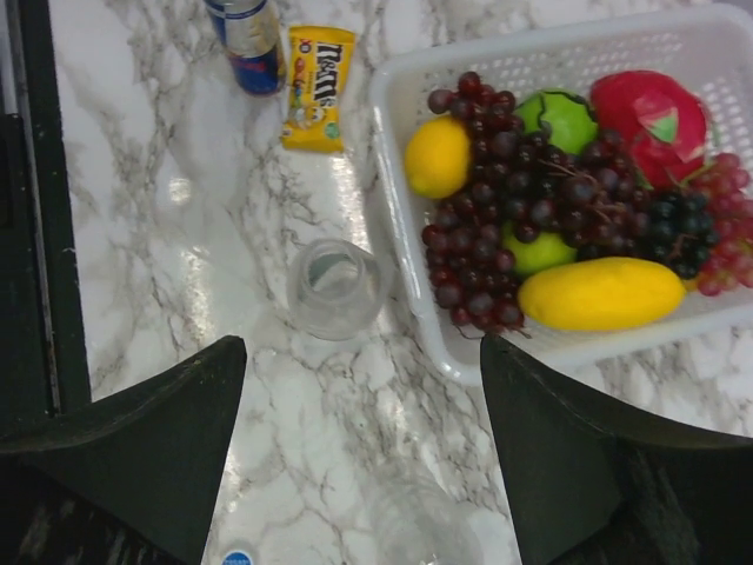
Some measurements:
Is the straight-line distance from the robot's fingertips to the bottle @ [419, 526] at most 7.9 in?
Answer: no
State which side of the image the yellow candy pack @ [320, 50] should be moved toward to align with the gripper.
Answer: right
Is the drink can @ [247, 26] at a distance of more than 9 in from the gripper's fingertips, in a straight line?
Answer: yes
would the gripper's fingertips end up beyond the yellow candy pack @ [320, 50] after going 7 in forward?
Answer: no
